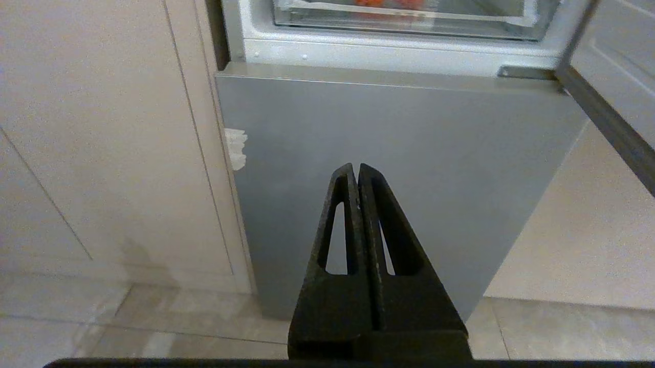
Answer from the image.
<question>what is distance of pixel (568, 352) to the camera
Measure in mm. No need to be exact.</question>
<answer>977 mm</answer>
